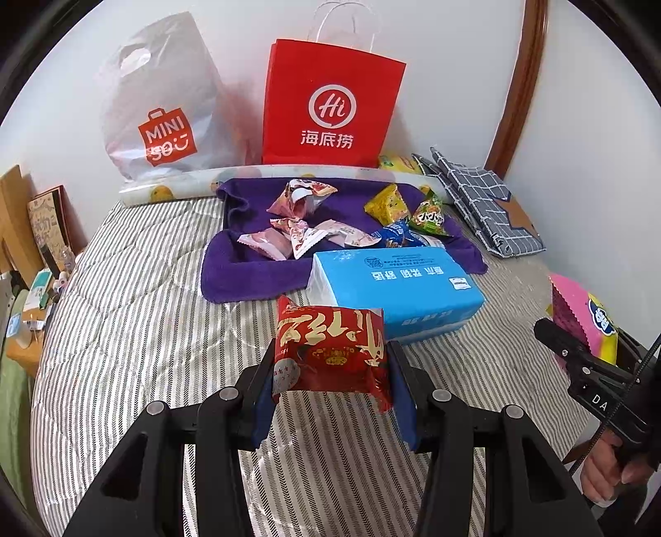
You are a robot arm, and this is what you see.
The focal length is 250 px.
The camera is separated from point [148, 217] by 12.1 inches.
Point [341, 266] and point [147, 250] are 10.2 inches apart.
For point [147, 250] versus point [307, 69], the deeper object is point [307, 69].
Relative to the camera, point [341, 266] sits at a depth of 8.4 inches.
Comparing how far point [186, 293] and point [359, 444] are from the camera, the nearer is point [359, 444].
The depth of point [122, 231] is 10.9 inches.
